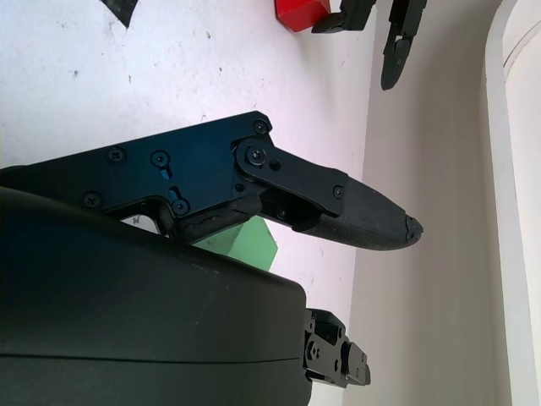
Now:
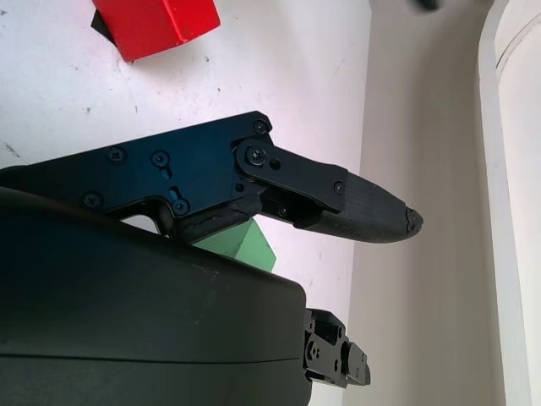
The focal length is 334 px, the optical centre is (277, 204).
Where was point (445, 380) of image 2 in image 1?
[448, 385]
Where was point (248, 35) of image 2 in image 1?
[253, 18]
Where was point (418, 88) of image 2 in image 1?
[423, 87]
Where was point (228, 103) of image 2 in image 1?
[230, 85]
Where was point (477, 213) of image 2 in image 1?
[482, 214]
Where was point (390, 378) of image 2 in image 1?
[391, 383]
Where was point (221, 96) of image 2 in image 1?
[223, 76]
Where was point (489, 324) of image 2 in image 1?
[495, 328]
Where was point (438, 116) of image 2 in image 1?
[443, 115]
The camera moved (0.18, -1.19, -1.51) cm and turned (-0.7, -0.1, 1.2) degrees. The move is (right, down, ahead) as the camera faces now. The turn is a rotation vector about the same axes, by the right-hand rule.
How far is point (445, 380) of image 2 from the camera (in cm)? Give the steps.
Same point in image 1: (448, 385)
Lens distortion: small
Corrected for the turn = (448, 385) rotated by (0.7, 0.1, -1.2) degrees = (451, 376)
Disparity in x = 451 - 445 = 6 px, too small to triangulate
Depth by eye ~ 49.2 cm
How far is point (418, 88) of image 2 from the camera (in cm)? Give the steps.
Same point in image 1: (423, 87)
Lens distortion: small
Corrected for the turn = (423, 87) rotated by (0.7, 0.1, -1.2) degrees = (422, 79)
Disparity in y = 79 - 88 = -9 px, too small to triangulate
Depth by eye ~ 70.9 cm
